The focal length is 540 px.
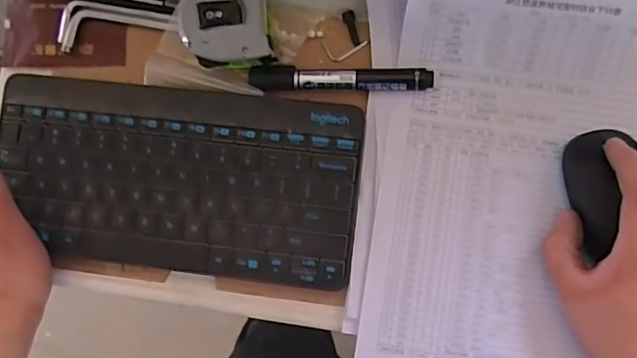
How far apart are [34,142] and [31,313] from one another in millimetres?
131

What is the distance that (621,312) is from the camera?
1.093 feet

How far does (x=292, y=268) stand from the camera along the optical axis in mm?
393

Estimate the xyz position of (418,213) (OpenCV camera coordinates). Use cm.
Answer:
(7.4, 2.6, 39.4)

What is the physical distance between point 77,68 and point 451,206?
1.046ft

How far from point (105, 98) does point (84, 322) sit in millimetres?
1051

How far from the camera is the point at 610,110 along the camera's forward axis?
39.3 centimetres

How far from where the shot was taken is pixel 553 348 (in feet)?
1.241

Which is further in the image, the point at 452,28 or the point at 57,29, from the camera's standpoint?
the point at 57,29

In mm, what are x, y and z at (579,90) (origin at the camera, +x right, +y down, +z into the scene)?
(194, -66, 395)

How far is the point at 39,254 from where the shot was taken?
397 millimetres

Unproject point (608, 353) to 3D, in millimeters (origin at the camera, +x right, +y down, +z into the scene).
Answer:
(188, 113, 344)

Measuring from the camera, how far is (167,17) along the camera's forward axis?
0.433m

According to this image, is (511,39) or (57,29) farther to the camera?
(57,29)

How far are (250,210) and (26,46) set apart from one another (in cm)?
23.8

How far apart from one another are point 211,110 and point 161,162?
55 millimetres

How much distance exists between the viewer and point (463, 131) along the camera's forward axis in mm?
402

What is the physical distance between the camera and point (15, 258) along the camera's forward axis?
38.0 cm

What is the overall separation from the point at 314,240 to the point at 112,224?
155 millimetres

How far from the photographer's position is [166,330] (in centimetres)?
137.5
